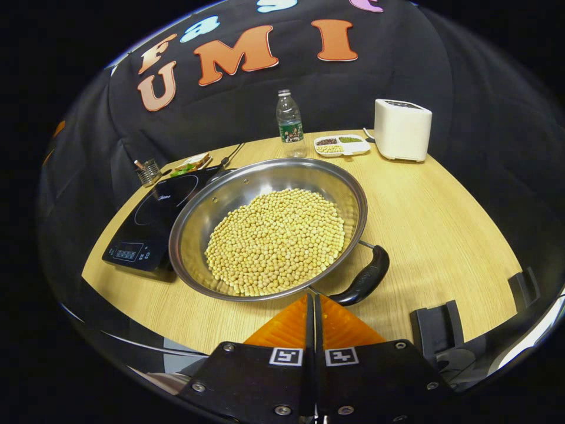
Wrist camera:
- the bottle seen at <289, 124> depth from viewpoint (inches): 16
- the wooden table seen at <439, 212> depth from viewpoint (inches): 9
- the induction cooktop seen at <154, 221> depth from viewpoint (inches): 12
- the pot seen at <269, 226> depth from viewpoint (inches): 11
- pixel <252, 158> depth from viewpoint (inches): 23
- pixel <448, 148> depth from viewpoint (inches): 21
